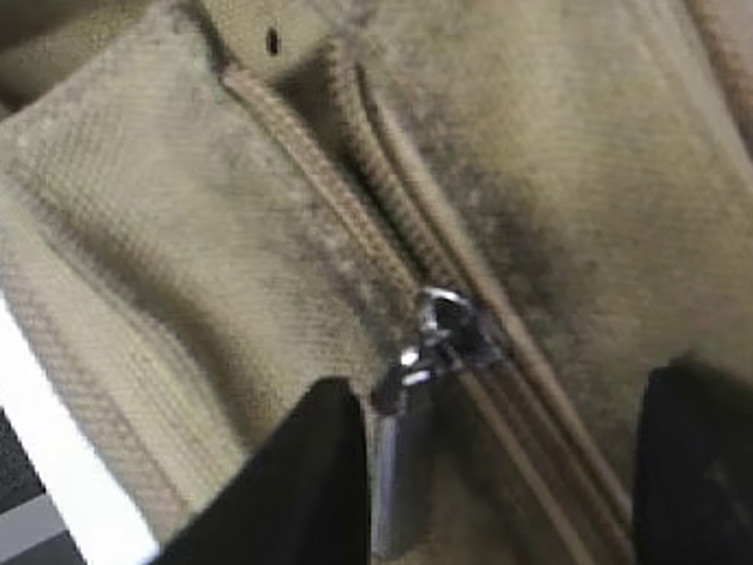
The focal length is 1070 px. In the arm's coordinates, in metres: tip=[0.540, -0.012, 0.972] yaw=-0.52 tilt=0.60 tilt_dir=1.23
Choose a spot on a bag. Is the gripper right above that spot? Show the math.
Bag: pixel (282, 138)
Spot straight below the gripper: (511, 460)
Gap right in the image ≈ -0.026 m
Gap up in the image ≈ 0.039 m
Image right, in the arm's axes = (cos(yaw), sin(yaw)) = (cos(-0.52), sin(-0.52)) = (0.868, -0.497)
Image up, in the arm's axes = (-sin(yaw), cos(yaw)) = (0.497, 0.868)
Move = gap right · image right + gap up · image up = -0.026 · (0.868, -0.497) + 0.039 · (0.497, 0.868) = (-0.003, 0.047) m
Goal = tip + move = (0.540, -0.012) + (-0.003, 0.047) = (0.537, 0.035) m
Length of the move = √((-0.003)² + 0.047²) = 0.047 m
Lined up (within 0.02 m)? 0.047 ≥ 0.02, so no
